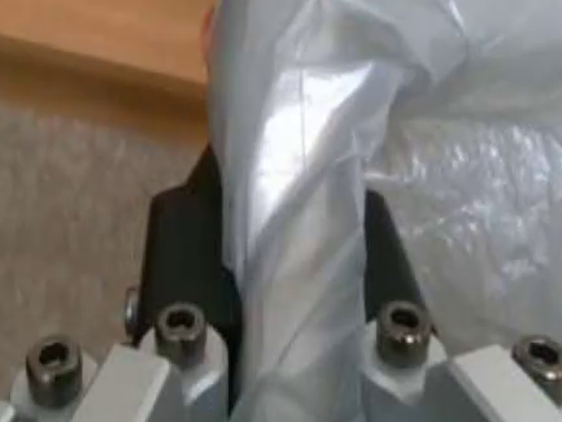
farther target (the point at (100, 327), the point at (182, 382)): The point at (100, 327)
camera range to the point at (293, 397): 4.0 in
camera depth of the point at (271, 386): 4.0 in
